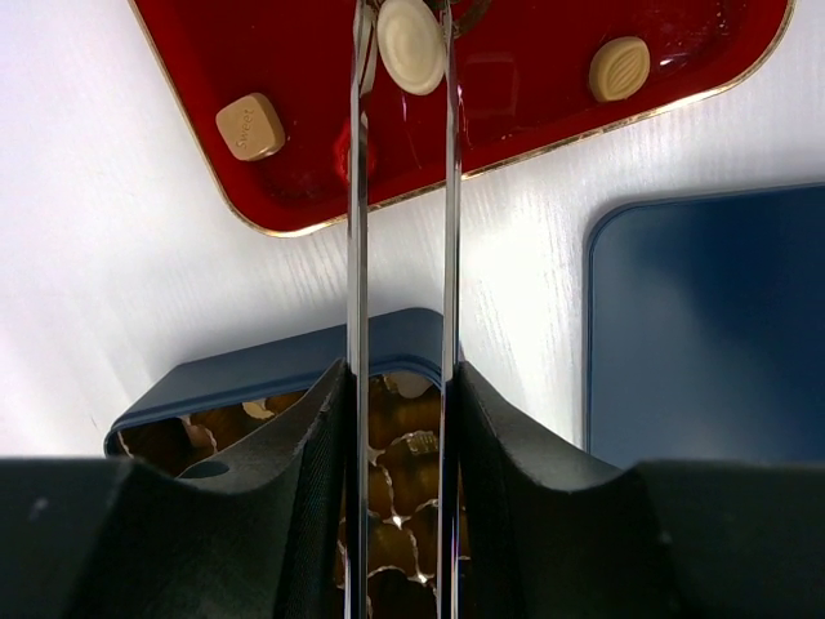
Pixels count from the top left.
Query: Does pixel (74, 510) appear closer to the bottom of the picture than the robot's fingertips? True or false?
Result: true
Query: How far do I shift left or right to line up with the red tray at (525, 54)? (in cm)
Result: right 5.1 cm
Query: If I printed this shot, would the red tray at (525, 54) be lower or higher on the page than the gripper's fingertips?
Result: higher
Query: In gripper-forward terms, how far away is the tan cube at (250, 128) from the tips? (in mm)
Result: 127 mm
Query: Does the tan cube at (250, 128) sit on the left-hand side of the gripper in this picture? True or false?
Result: true
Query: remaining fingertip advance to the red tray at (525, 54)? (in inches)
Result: 5.4 in
